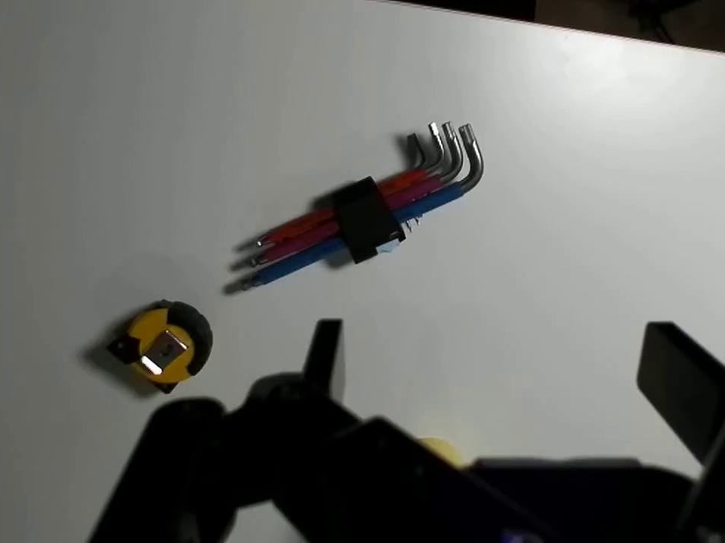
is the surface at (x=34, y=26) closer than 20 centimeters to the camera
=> nope
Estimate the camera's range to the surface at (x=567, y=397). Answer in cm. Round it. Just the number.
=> 56
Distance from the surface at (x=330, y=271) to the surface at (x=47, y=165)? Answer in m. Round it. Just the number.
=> 0.24
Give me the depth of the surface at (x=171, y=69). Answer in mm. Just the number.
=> 453
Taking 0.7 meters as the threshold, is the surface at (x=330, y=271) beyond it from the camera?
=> nope
